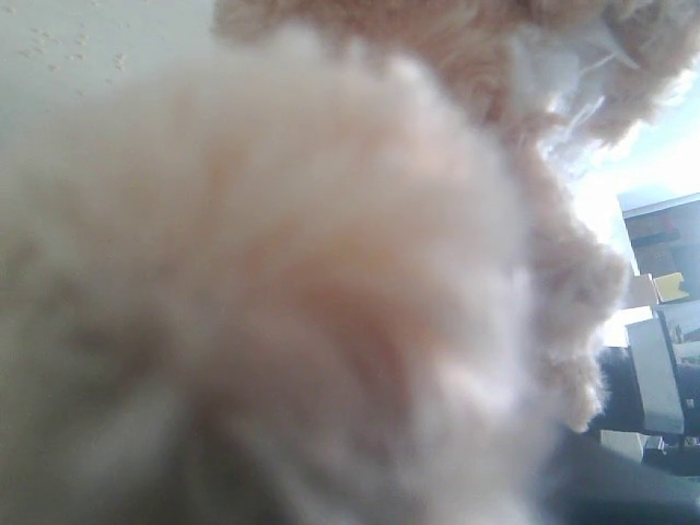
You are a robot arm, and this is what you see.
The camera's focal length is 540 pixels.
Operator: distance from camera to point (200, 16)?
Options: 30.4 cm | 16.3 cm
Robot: 30.4 cm
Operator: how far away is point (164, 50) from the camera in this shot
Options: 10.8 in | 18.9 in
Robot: 10.8 in
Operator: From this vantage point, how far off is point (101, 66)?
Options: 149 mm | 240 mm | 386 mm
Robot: 240 mm
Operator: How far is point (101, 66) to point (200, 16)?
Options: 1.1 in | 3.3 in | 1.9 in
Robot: 3.3 in
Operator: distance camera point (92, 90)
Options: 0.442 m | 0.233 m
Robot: 0.233 m
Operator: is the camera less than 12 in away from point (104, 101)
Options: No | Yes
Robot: Yes
